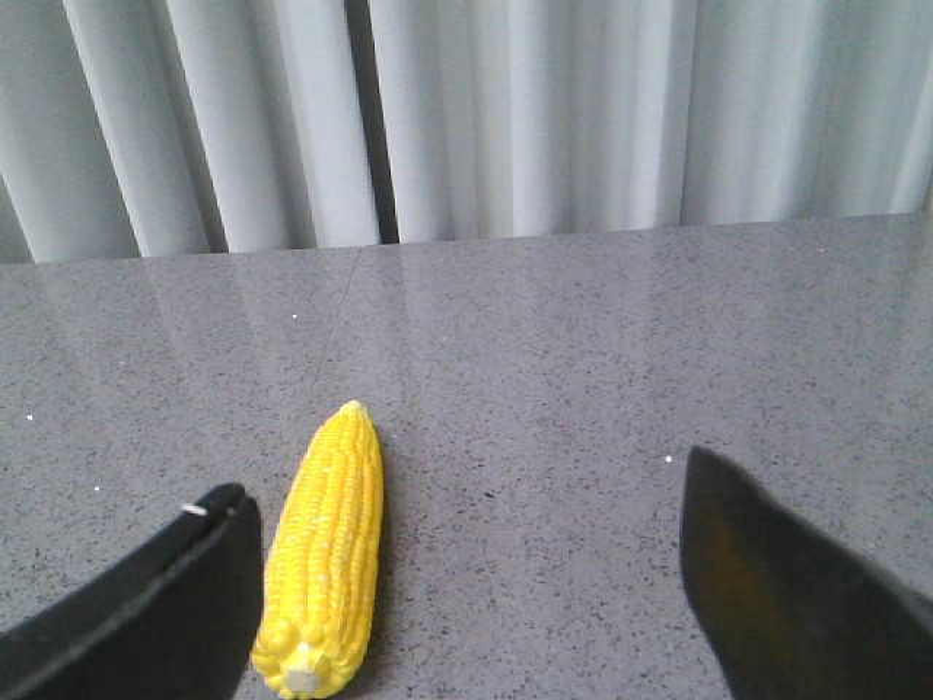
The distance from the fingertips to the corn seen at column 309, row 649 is twenty centimetres.
